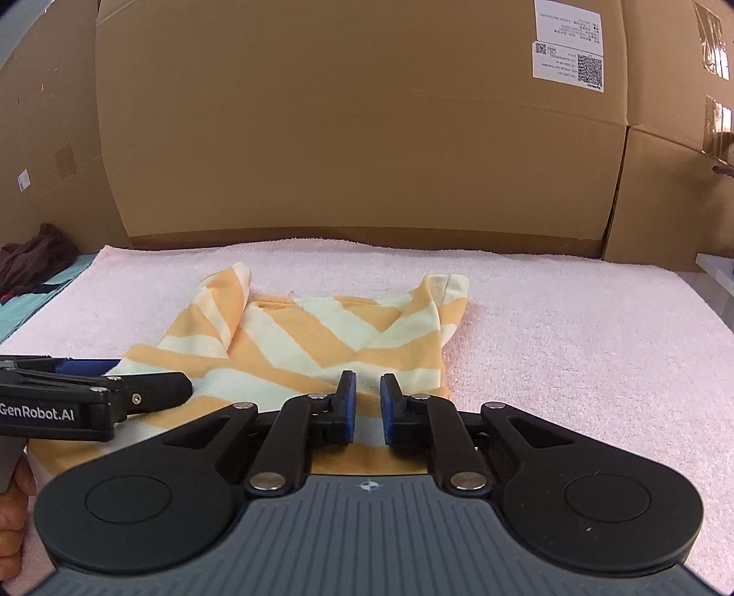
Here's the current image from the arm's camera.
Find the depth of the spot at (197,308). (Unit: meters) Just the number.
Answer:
0.224
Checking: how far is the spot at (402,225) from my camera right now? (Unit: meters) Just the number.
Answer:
0.364
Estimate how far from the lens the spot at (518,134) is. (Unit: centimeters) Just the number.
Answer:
28.1
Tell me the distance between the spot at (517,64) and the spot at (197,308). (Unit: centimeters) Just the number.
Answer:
34.5
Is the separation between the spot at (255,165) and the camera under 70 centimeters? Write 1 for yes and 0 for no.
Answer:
1
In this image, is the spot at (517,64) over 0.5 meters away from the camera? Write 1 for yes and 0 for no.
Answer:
0
